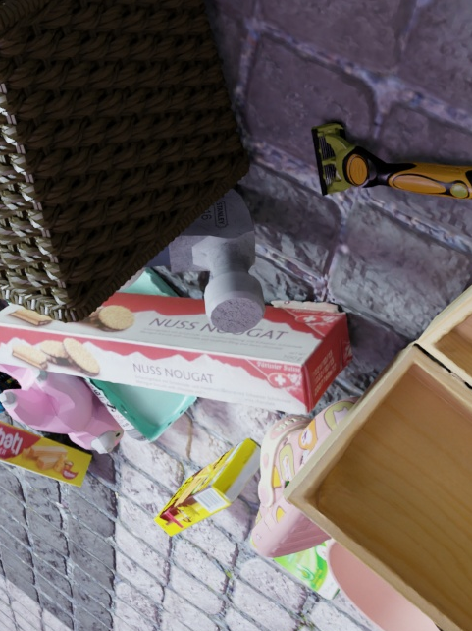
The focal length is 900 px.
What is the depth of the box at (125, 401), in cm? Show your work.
Edge pixels: (146, 269), (145, 441)
Actual size ≈ 14.5 cm
Size in the image = √((146 - 145)² + (441 - 269)²) = 172 px
Distance from the camera = focal length · actual size / size in the image = 900 · 14.5 / 172 = 75.9 cm
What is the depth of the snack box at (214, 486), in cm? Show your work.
Edge pixels: (157, 524), (260, 454)
Actual size ≈ 11.5 cm
Size in the image = √((260 - 157)² + (524 - 454)²) = 125 px
Distance from the camera = focal length · actual size / size in the image = 900 · 11.5 / 125 = 82.8 cm
